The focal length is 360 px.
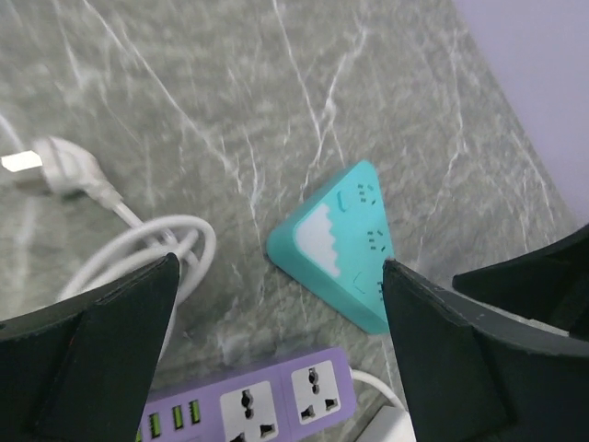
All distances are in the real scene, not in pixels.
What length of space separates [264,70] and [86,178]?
0.197 m

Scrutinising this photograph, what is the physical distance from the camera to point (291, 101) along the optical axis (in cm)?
34.6

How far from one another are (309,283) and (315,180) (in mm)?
107

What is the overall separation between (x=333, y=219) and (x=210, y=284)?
10.3cm

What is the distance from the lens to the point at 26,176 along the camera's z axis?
0.202m

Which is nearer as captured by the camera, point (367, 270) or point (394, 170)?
point (367, 270)

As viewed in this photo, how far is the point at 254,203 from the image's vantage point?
29.5cm

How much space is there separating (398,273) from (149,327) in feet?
0.286

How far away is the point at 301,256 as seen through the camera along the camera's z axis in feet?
0.808

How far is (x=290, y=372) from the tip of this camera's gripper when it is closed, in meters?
0.120

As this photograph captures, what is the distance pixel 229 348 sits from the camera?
0.830 ft

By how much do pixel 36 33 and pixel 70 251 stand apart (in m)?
0.157

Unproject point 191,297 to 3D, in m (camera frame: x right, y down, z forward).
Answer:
(-0.070, 0.052, 0.250)

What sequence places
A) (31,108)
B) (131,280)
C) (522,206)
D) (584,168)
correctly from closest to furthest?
(131,280) → (31,108) → (522,206) → (584,168)

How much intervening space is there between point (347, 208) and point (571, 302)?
162mm

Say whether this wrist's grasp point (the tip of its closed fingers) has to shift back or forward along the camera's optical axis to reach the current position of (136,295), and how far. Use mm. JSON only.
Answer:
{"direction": "back", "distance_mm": 39}

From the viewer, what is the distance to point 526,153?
0.555m

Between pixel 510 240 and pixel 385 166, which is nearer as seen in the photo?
pixel 385 166

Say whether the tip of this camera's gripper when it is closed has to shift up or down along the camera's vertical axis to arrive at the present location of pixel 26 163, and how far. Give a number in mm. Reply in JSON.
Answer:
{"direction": "up", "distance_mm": 53}

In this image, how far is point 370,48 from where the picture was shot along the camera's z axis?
43.2cm

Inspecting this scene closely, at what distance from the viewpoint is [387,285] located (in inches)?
5.55

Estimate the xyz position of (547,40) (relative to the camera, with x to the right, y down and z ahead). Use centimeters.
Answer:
(37.6, -27.0, 52.7)

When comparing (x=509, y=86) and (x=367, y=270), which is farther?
(x=509, y=86)

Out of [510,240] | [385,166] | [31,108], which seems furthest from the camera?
[510,240]

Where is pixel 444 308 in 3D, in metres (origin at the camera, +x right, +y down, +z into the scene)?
(0.039, 0.022, 0.093)

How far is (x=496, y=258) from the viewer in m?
0.437

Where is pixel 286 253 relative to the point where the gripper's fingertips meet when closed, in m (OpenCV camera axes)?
(0.001, 0.003, 0.103)
